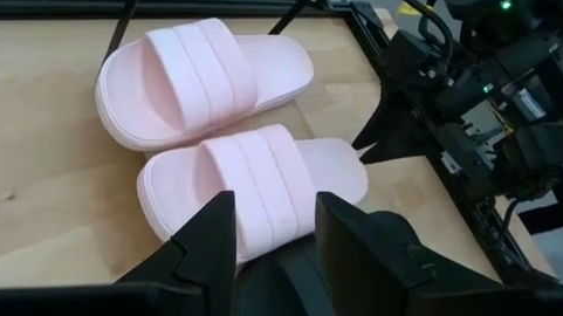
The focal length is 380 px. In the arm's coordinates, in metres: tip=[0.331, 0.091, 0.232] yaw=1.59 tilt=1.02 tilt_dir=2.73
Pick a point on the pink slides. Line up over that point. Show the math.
Pink slides: pixel (205, 82)
Where the gripper would land: (78, 301)
Offset right in the image ≈ 0.044 m
Offset up in the image ≈ 0.158 m
Image right, in the arm's axes = (cos(yaw), sin(yaw)) = (cos(1.59), sin(1.59)) = (-0.019, 1.000)
Image up, in the arm's axes = (-sin(yaw), cos(yaw)) = (-1.000, -0.019)
Move = offset right * image right + offset up * image up = 0.044 * (-0.019, 1.000) + 0.158 * (-1.000, -0.019) = (-0.159, 0.041) m
New position = tip + move = (0.331, 0.091) + (-0.159, 0.041) = (0.172, 0.132) m
Distance to move = sqrt((-0.159)^2 + 0.041^2) = 0.164 m
Lined up already (within 0.02 m)? 0.164 >= 0.02, so no
